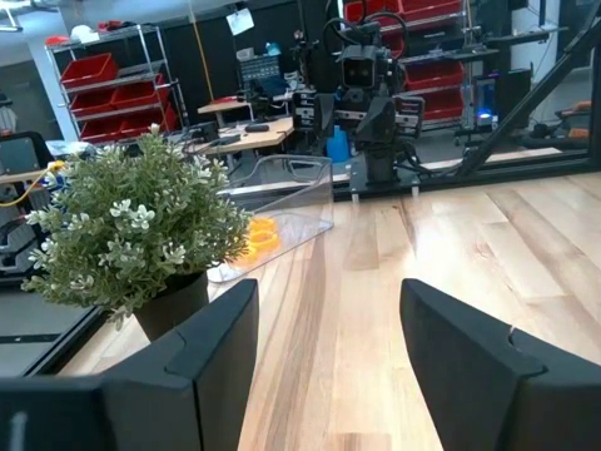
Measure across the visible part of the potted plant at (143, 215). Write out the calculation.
Real size ≈ 15.3 cm
Edge pixels: (104, 306), (173, 147)
Apparent size = √((173 − 104)² + (306 − 147)²) = 173 px
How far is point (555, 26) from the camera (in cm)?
318.0
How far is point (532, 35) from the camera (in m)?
3.188
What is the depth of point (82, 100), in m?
4.470
